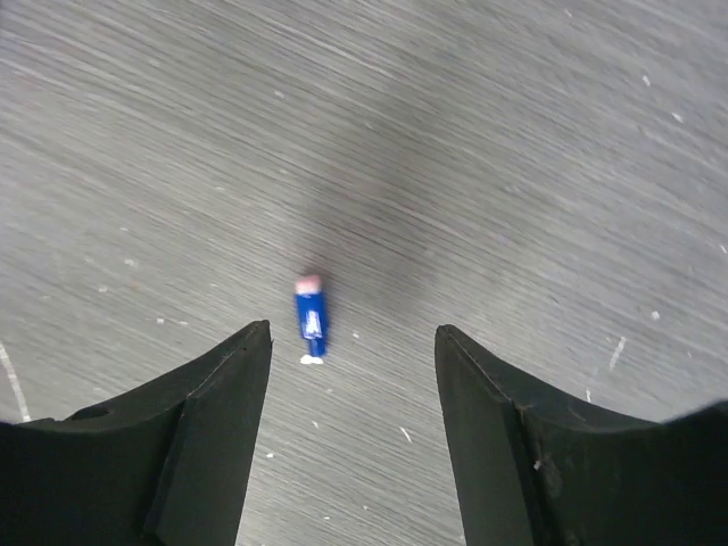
the small blue pen cap at (309, 289) sideways distance from gripper (m): left: 0.021
the small blue pen cap at (309, 289) along-axis offset from the jaw tips (m): 0.054
